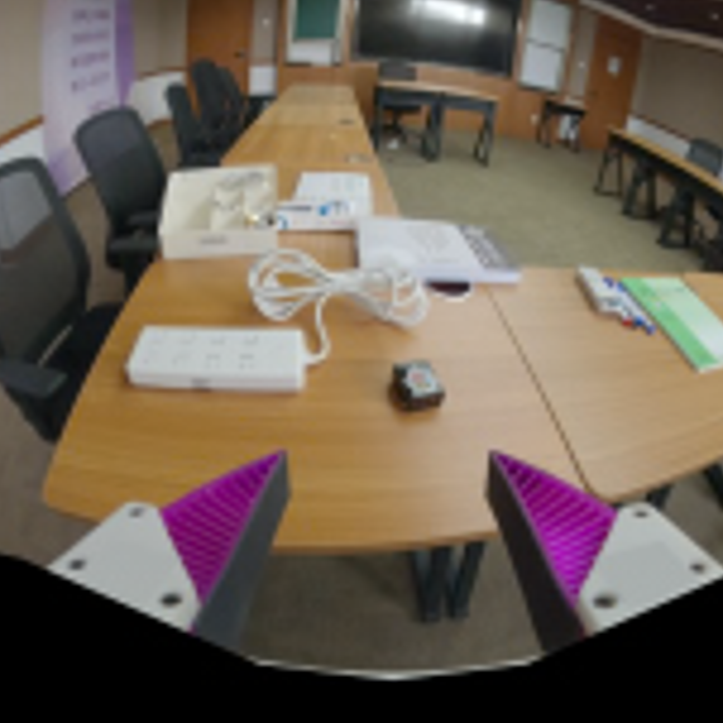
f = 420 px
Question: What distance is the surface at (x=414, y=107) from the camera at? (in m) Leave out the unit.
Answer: 3.74

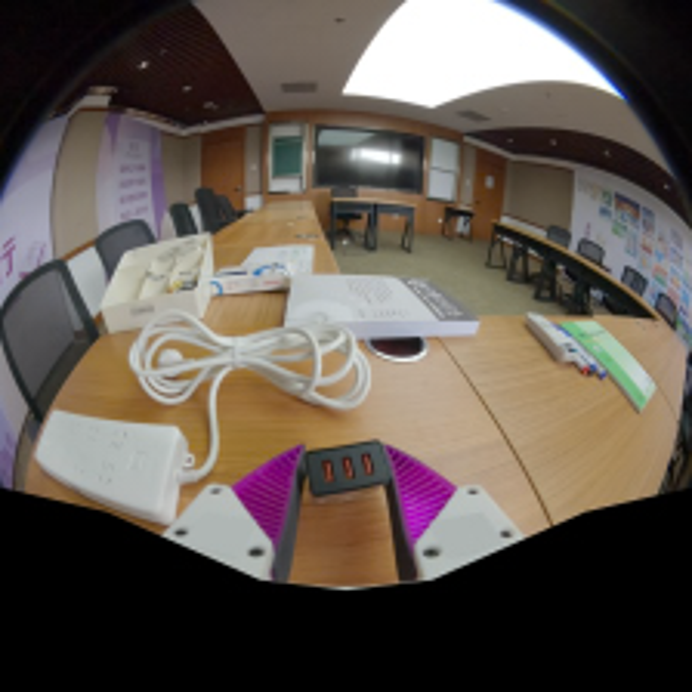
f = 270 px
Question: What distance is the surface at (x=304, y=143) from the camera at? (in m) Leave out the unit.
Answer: 4.06

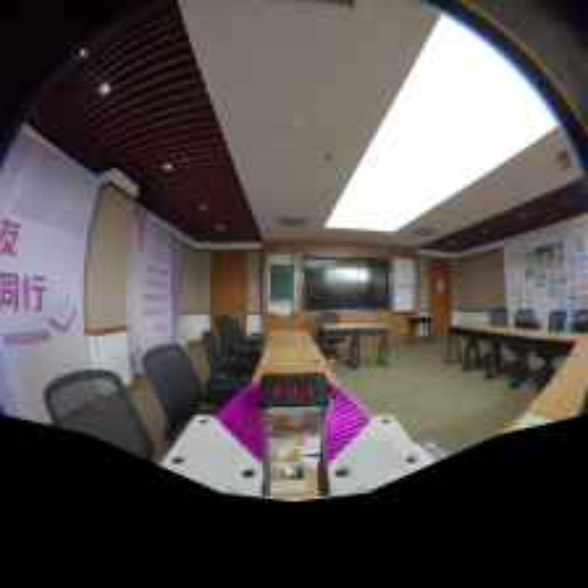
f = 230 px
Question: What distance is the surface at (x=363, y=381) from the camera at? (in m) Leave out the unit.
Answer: 3.11

